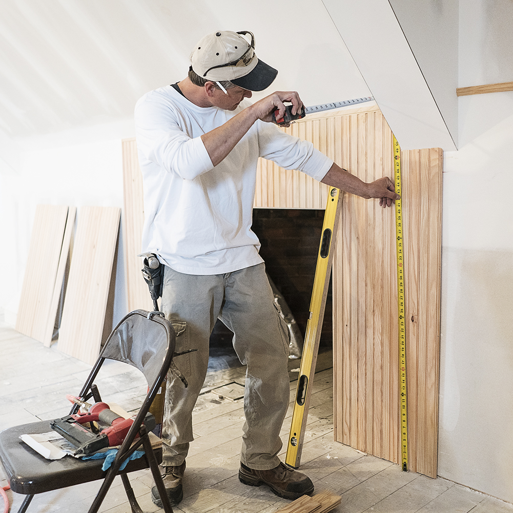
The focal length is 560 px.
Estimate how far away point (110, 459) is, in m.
1.582
